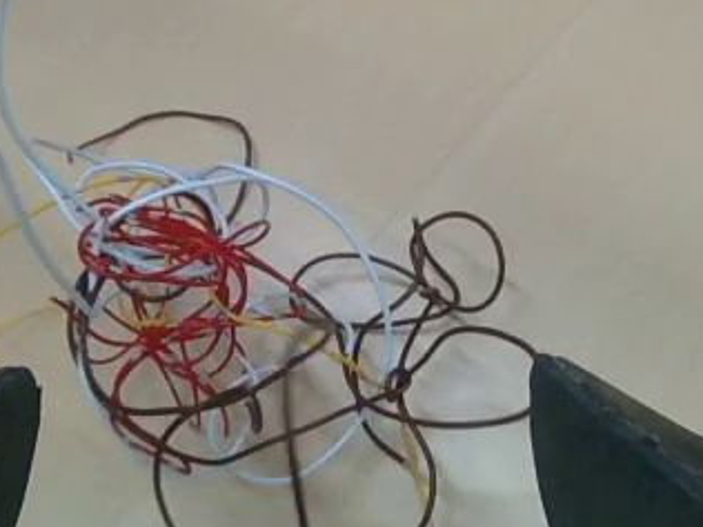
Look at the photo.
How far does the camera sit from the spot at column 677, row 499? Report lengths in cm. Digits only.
9.1
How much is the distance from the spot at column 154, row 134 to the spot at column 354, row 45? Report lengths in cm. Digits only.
8.5
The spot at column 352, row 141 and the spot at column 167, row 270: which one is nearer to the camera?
spot at column 167, row 270
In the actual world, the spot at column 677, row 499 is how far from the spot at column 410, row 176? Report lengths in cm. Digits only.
22.2
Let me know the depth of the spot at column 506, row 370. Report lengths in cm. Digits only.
26.9
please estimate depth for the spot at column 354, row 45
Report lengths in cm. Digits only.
33.8
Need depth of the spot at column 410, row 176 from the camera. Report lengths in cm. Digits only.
30.7
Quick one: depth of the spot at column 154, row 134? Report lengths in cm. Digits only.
34.4
